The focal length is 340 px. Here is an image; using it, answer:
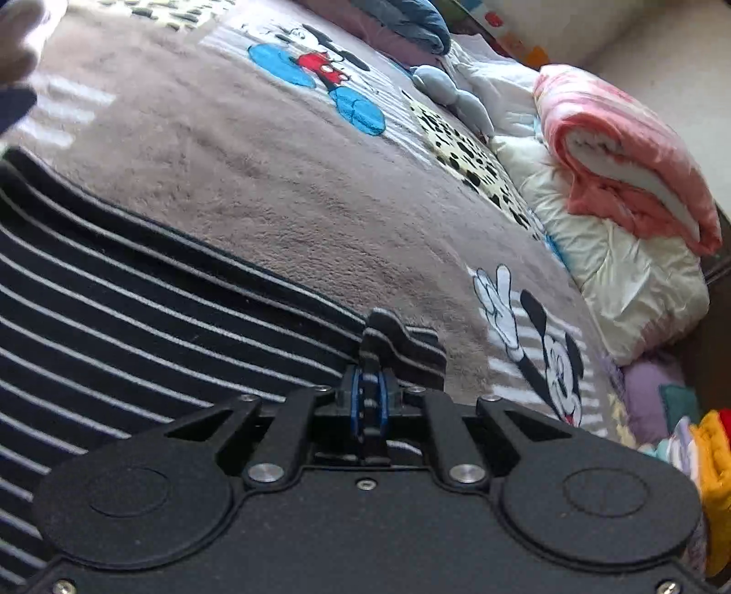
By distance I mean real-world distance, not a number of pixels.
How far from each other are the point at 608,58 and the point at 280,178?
1827mm

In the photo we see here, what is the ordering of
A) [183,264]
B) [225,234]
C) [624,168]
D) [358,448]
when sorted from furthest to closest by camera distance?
[624,168], [225,234], [183,264], [358,448]

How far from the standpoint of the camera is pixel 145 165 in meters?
0.13

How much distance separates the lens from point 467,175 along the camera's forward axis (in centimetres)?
44.7

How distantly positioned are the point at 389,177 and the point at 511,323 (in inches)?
6.71

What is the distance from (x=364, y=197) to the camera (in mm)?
237

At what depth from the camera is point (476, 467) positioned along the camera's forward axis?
59mm

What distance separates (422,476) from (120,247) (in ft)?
0.41

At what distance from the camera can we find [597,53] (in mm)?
1065

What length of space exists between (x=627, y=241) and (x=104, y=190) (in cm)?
75.9

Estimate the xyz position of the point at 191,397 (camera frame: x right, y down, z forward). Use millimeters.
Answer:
(-59, 34, 99)

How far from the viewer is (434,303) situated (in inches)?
8.82

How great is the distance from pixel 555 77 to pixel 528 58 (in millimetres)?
682

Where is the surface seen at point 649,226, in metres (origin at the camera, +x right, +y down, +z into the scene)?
(0.613, -0.148, 0.540)

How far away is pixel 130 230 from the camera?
0.350 ft

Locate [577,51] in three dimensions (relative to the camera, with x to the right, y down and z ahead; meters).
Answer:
(1.006, -1.163, 1.081)

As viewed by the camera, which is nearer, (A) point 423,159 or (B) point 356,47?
(A) point 423,159

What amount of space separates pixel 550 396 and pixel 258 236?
277 mm

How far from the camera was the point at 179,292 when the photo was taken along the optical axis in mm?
113

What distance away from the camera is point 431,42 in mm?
743

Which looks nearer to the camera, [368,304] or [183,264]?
[183,264]

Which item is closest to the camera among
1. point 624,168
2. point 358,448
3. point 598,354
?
point 358,448

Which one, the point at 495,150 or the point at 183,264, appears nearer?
the point at 183,264
